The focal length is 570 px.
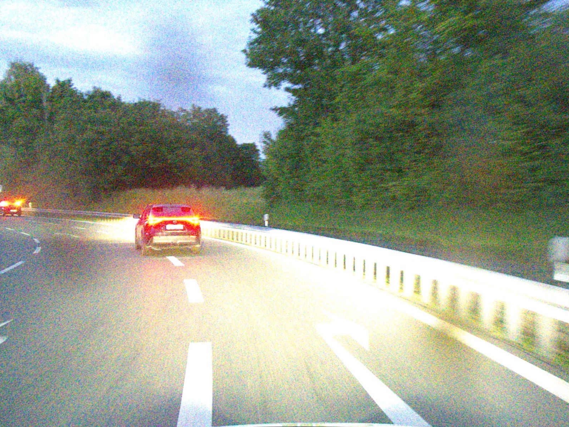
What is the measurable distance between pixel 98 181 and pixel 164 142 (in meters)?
7.41

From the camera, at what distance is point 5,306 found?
9384 mm

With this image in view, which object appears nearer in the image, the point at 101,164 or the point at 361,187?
the point at 361,187

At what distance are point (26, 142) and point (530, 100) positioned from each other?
7452cm

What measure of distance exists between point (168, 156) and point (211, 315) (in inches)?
1967

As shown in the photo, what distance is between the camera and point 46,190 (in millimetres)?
68993

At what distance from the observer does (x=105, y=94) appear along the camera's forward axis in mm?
80208

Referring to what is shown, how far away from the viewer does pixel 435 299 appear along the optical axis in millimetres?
9707

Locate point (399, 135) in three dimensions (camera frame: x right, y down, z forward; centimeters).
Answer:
(352, -229, 1758)

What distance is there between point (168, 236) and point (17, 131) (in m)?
66.8

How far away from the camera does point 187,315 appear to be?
8.47m

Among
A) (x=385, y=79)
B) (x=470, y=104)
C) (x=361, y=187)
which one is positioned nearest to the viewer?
(x=470, y=104)

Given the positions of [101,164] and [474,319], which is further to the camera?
[101,164]

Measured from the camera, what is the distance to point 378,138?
1995 centimetres

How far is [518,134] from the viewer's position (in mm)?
12496

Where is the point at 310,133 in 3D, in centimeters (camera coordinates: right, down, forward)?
(114, -338, 2541)

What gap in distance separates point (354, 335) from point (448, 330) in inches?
49.2

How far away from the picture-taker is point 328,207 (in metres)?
24.0

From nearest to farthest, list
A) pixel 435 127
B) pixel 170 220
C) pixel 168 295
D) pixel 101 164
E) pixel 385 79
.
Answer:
pixel 168 295
pixel 435 127
pixel 170 220
pixel 385 79
pixel 101 164

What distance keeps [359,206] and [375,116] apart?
2.94 meters

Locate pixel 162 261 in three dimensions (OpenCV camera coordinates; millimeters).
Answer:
(-3511, 1329, 16672)

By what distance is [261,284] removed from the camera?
11.6 m

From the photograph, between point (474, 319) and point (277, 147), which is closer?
point (474, 319)
